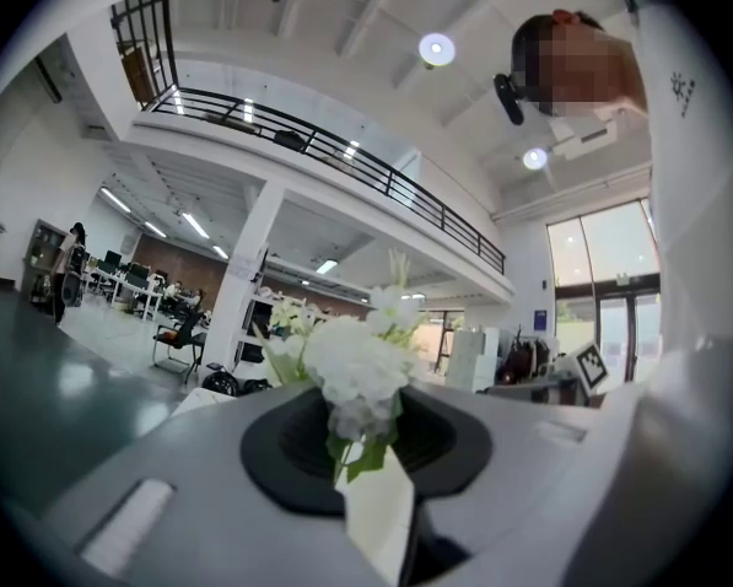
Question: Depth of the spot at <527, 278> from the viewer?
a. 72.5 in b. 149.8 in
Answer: b

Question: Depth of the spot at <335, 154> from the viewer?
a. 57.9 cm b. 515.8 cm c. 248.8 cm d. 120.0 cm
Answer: c

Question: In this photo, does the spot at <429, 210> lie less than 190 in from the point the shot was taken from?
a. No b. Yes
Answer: b

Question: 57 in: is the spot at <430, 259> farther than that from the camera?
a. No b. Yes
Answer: b

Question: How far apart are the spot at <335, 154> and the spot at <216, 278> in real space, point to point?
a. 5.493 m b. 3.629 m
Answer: a

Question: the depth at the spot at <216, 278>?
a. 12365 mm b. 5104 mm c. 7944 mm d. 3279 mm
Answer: b

